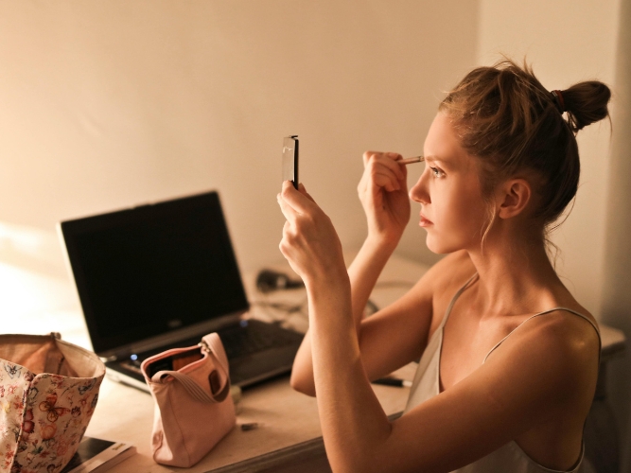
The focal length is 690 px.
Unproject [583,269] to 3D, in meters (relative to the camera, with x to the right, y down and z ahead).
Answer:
(0.59, 0.07, 1.52)

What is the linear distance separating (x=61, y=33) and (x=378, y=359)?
0.91 m

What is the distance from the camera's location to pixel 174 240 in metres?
1.39

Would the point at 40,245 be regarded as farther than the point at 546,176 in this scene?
Yes

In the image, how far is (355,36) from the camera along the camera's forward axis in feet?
5.72

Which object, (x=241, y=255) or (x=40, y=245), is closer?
(x=40, y=245)

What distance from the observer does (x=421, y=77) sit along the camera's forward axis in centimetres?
186

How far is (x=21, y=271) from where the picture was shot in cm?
146

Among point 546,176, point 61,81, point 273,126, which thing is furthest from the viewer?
point 273,126

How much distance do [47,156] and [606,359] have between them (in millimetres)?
1180

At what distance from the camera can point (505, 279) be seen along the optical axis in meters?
1.02

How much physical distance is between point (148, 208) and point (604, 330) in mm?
920

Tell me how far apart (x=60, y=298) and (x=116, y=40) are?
0.58m

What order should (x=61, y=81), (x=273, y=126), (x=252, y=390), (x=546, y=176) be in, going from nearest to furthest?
(x=546, y=176), (x=252, y=390), (x=61, y=81), (x=273, y=126)

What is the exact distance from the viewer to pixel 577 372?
34.9 inches

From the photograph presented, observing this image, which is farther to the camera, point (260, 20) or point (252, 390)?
point (260, 20)

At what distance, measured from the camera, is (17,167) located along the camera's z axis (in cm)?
141

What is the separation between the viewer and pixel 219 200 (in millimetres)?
1477

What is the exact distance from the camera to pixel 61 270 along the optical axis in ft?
4.97

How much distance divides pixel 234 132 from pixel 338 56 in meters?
0.33

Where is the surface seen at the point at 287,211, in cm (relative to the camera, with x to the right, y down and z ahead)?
(-4, -3, 94)

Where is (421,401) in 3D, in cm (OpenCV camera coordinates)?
(16, 25, 106)

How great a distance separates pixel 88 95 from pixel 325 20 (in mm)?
609
